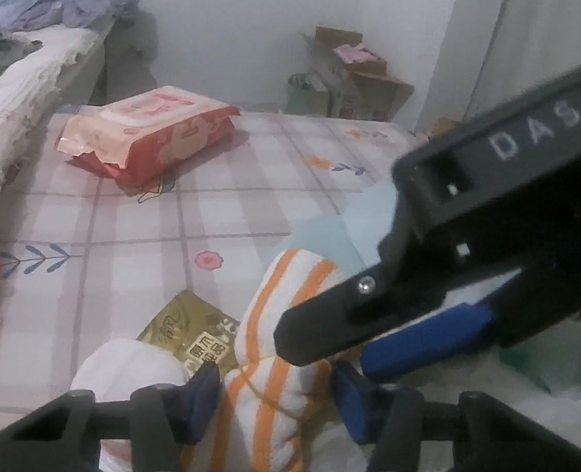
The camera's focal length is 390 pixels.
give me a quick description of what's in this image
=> A black gripper is close to an orange-and-white striped cloth bundle, with a crumpled white item, a small gold-green packet and a red and pale pack nearby, and open boxes in the background.
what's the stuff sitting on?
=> a pale checked surface with small flower and leaf prints
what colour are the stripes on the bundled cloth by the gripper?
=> orange and white
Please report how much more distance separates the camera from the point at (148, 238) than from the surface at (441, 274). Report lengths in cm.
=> The point at (148, 238) is farther by 21.6 centimetres.
